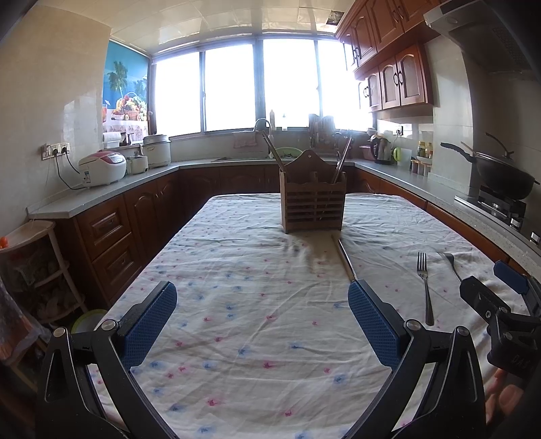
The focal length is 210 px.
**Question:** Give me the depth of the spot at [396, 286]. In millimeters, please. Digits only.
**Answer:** 268

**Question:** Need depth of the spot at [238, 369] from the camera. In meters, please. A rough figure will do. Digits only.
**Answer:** 0.17

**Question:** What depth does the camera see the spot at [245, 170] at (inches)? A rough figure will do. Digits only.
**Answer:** 62

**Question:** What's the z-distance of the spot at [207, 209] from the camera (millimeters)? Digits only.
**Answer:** 653

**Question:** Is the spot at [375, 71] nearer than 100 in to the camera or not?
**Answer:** yes

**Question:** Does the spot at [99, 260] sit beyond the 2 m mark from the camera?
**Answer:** no

